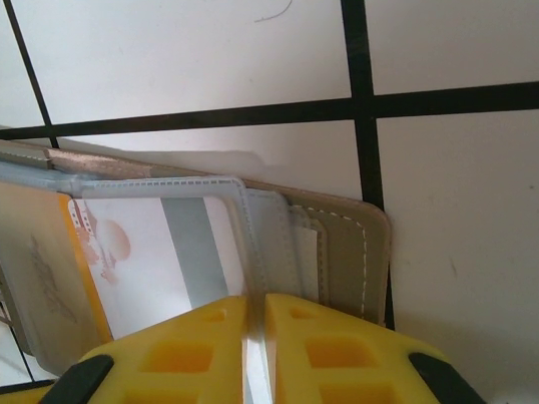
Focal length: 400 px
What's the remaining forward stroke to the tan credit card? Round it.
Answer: approx. 4 centimetres
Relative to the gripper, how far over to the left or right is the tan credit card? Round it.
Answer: 7 centimetres to the left
